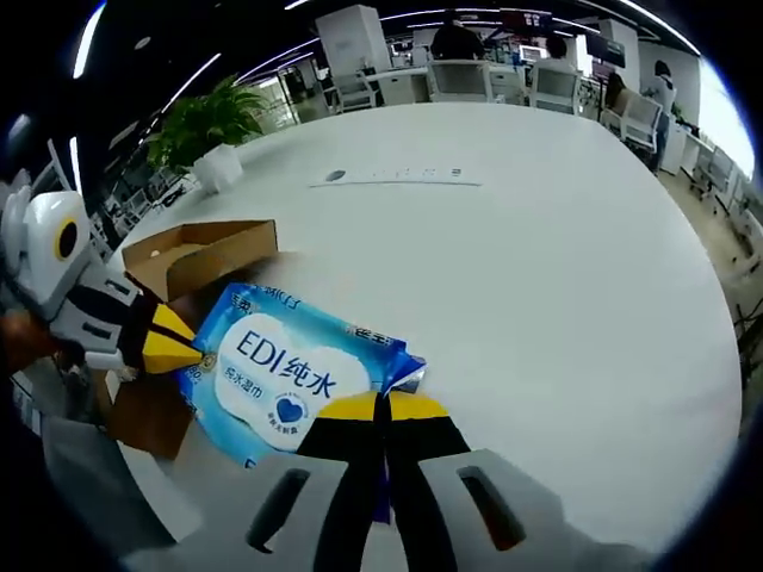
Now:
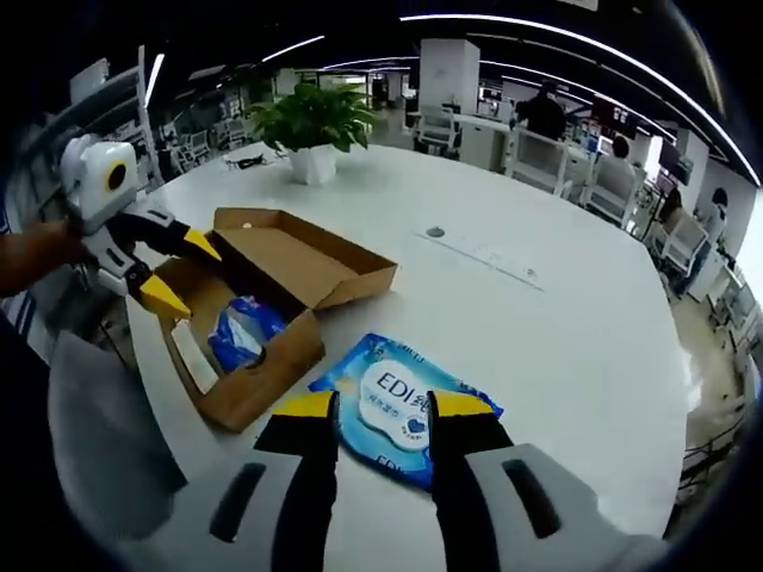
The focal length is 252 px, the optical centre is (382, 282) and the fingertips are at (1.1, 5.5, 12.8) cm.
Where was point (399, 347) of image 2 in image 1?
[268, 292]
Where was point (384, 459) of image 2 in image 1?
[251, 463]
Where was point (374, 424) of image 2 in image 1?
[232, 411]
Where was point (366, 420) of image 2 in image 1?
[223, 404]
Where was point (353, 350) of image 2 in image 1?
[214, 312]
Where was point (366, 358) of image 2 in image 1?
[229, 317]
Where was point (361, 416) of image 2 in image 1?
[218, 399]
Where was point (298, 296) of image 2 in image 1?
[160, 293]
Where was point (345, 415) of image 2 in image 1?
[205, 400]
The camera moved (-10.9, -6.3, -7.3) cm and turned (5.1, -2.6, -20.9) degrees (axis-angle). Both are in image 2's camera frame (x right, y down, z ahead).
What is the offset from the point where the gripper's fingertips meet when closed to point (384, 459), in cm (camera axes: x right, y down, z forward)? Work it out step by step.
Match in image 1: (251, 463)
Lens distortion: too large to triangulate
Depth by eye ≈ 18.6 cm
Right of the camera ≈ 0.2 cm
Down from the camera ≈ 16.0 cm
From the fingertips = (right, down, depth) − fingertips = (0.2, 16.0, 18.6) − (1.1, 5.5, 12.8) = (-0.9, 10.5, 5.8) cm
Between the fingers? no
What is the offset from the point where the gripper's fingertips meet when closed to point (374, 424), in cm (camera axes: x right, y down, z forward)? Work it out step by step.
Match in image 1: (232, 411)
Lens distortion: too large to triangulate
Depth by eye ≈ 20.8 cm
Right of the camera ≈ -0.7 cm
Down from the camera ≈ 13.3 cm
From the fingertips = (right, down, depth) − fingertips = (-0.7, 13.3, 20.8) − (1.1, 5.5, 12.8) = (-1.8, 7.8, 8.0) cm
Between the fingers? no
